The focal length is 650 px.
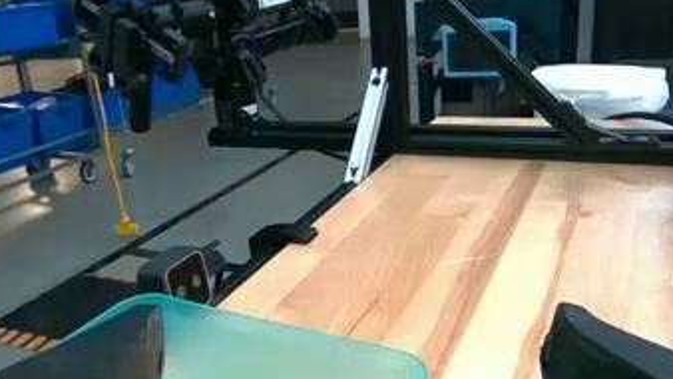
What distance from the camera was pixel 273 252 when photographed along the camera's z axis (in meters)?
0.582

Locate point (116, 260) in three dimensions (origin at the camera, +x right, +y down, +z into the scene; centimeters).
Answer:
(-92.0, 29.6, 263.4)

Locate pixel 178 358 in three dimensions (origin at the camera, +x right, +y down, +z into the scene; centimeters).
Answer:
(-9.4, 10.0, 37.3)

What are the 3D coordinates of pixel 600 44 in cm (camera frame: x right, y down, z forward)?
(109.2, -59.8, 277.8)

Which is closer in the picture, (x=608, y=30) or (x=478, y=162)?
(x=478, y=162)

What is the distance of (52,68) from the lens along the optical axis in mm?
3766

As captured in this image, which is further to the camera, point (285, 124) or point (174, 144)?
point (174, 144)

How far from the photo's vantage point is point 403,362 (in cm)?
30.9

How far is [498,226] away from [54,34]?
335.5 centimetres

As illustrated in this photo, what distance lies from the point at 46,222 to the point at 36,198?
1.377 ft

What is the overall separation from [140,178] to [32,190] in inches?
24.07

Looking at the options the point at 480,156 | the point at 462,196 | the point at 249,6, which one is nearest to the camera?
the point at 462,196

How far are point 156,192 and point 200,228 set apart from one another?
64.0 cm

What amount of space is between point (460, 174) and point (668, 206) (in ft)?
0.683

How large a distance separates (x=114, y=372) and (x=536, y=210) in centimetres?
57.4

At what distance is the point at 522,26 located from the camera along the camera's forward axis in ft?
8.724

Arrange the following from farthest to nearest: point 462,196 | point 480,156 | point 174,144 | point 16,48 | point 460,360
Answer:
point 174,144 > point 16,48 > point 480,156 > point 462,196 > point 460,360

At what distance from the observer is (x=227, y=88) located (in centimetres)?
90.5

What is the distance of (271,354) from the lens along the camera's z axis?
0.343 m

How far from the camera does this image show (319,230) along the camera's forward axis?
2.011 ft

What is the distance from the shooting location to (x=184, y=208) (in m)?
3.138

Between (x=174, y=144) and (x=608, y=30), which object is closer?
(x=608, y=30)

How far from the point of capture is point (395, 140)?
2.698ft
